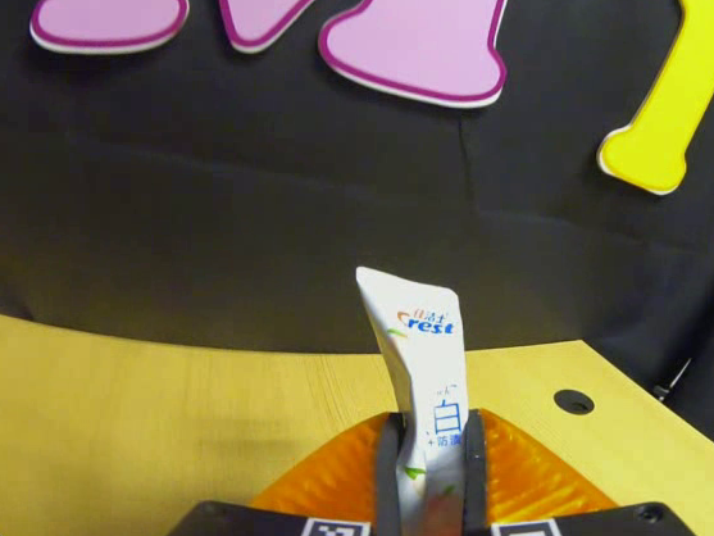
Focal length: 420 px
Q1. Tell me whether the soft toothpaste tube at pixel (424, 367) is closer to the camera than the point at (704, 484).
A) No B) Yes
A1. B

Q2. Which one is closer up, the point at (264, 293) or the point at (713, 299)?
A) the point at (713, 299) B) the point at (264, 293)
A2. B

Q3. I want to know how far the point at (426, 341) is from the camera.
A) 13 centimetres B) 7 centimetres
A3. A

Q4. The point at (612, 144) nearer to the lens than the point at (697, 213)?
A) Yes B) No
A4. A

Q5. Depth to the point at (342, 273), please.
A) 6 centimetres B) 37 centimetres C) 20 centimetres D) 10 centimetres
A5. B

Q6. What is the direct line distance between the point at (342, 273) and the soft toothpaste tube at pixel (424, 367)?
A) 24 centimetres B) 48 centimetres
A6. A

